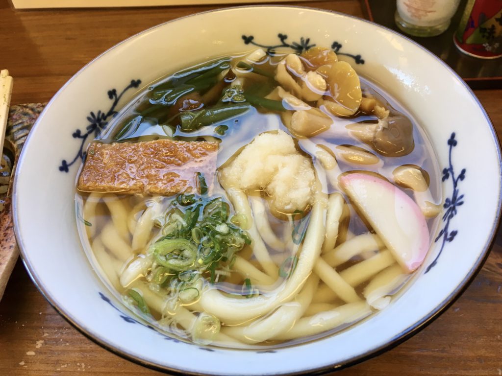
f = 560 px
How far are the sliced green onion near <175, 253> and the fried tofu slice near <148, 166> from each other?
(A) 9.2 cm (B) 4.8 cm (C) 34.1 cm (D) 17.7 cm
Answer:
B
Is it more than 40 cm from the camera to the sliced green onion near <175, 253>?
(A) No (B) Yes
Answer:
A
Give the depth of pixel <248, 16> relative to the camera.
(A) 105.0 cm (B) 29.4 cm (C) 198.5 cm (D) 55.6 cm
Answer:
B
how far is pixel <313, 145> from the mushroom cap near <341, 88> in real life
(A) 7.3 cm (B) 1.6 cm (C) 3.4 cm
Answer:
C
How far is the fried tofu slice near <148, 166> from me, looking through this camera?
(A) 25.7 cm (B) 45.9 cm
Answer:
A
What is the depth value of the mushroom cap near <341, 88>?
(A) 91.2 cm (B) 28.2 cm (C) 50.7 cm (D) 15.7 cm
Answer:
B
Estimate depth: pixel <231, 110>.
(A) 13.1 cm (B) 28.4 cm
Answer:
B
